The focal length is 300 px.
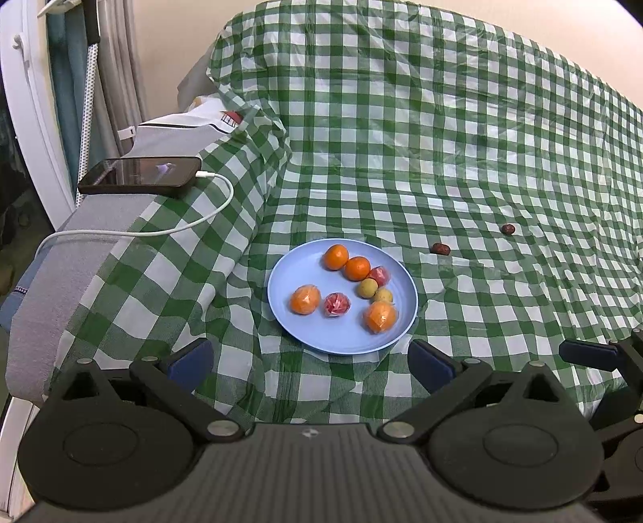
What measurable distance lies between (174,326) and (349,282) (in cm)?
25.7

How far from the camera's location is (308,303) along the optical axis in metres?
0.369

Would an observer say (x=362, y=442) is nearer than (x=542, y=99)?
Yes

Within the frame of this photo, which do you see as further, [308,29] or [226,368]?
[308,29]

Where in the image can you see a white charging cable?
[168, 231]

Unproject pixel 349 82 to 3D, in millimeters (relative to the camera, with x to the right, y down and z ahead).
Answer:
(84, -412, 570)

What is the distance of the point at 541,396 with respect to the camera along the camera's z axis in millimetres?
68

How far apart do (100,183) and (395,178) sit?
57.1cm

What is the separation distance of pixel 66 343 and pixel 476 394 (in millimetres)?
247

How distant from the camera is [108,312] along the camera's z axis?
19.8 cm

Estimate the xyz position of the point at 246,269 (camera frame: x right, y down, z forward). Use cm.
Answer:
(-9.4, 0.2, 42.3)

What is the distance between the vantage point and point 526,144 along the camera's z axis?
577 millimetres

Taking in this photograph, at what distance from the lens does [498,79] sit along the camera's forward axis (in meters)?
0.519

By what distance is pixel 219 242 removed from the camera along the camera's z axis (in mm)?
348

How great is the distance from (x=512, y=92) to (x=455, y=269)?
1.721 feet

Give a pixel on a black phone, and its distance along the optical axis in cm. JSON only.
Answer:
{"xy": [140, 176], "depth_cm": 30.5}

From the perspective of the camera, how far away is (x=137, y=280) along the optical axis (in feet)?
0.760

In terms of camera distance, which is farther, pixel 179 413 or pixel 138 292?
pixel 138 292

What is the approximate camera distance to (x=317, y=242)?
0.450 m
